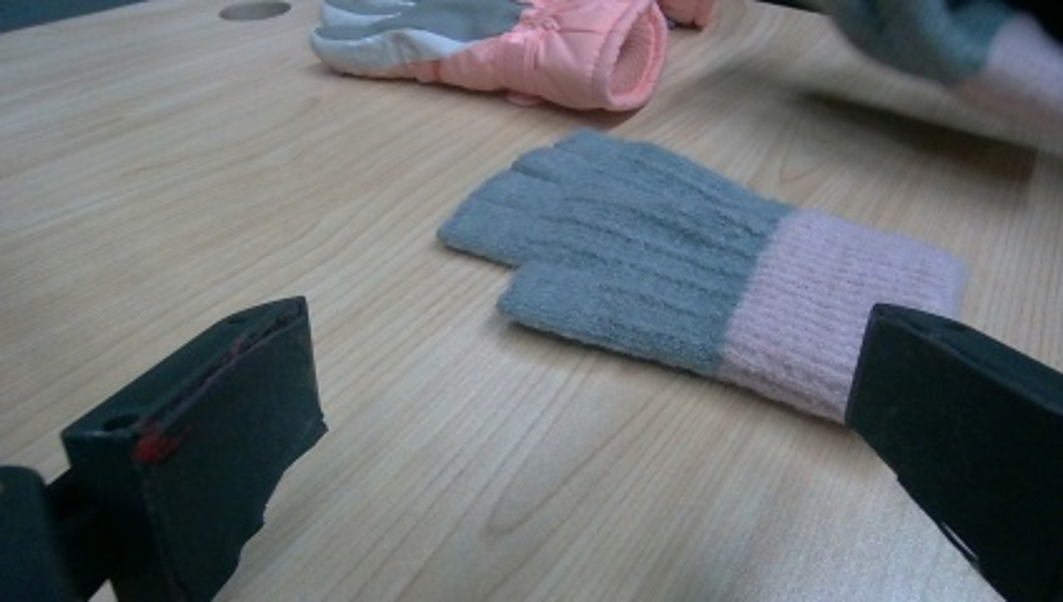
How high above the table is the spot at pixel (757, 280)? approximately 1.5cm
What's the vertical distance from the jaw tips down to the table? approximately 4.0cm
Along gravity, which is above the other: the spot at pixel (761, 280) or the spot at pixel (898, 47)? the spot at pixel (898, 47)
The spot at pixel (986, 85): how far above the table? approximately 3.9cm
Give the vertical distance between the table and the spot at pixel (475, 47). approximately 2.8cm
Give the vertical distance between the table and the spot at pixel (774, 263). approximately 1.6cm
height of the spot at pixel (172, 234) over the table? approximately 0.0cm
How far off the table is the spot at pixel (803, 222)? approximately 1.7cm
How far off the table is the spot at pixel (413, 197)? approximately 0.0cm
